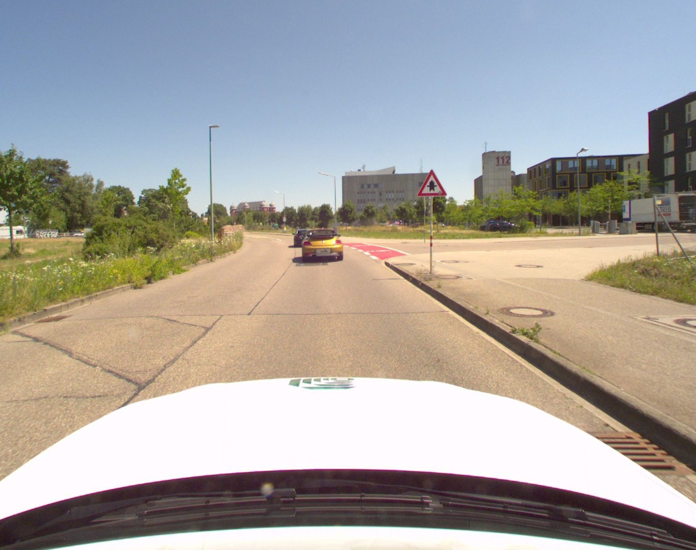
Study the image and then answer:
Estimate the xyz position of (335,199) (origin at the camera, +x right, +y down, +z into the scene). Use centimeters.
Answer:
(-198, -1058, 5611)

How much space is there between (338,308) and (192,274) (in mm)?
8262

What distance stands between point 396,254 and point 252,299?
472 inches

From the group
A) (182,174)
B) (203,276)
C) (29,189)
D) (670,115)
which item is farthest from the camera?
(670,115)

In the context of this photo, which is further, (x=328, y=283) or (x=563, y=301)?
(x=328, y=283)

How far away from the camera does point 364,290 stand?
9397mm

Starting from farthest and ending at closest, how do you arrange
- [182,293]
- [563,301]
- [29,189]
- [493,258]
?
[29,189]
[493,258]
[182,293]
[563,301]

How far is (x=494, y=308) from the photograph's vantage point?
21.8 feet

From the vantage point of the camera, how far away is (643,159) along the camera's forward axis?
77776 mm

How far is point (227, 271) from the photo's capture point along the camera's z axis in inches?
561

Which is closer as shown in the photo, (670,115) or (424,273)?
(424,273)

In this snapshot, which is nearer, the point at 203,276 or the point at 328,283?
the point at 328,283

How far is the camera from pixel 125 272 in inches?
427

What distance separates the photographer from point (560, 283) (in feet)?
29.4

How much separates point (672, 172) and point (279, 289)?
213 feet

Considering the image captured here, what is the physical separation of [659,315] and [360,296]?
15.8 feet

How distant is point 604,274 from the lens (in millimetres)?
9577

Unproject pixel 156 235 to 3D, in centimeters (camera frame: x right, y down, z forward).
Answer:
(-996, -200, 1988)

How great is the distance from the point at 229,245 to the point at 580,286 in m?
21.0

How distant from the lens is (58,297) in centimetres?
793

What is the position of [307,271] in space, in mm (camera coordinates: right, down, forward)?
(-1446, -149, 13545)

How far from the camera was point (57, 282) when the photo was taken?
7761 mm

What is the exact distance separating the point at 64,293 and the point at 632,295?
11006 millimetres
